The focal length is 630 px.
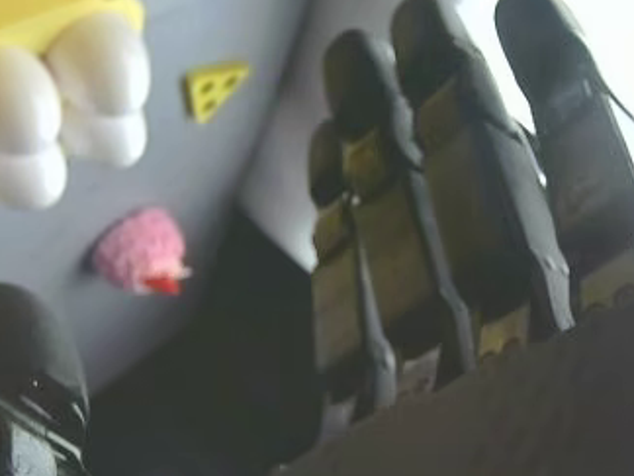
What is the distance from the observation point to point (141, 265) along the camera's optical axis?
0.48 m

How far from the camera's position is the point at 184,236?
2.000ft

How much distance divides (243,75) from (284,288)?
1.152ft

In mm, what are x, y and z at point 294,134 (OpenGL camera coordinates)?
(-17, 84, -524)

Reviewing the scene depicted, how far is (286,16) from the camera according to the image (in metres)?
0.43

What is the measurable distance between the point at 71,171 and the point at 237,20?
132mm

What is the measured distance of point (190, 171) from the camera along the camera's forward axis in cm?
50.8

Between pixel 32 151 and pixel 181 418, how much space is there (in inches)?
24.57

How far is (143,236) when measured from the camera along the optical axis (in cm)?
48.2

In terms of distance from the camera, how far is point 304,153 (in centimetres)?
52.6

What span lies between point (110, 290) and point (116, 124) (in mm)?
318

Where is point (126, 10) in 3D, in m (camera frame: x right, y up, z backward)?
(-0.079, 0.094, -0.279)

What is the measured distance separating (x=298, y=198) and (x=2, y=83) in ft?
1.12

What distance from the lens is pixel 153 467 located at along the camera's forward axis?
811 millimetres

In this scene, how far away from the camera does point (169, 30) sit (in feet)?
1.15

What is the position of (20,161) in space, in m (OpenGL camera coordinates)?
(-0.114, 0.029, -0.260)

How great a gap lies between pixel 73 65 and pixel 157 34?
0.306 ft

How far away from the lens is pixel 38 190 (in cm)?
27.2
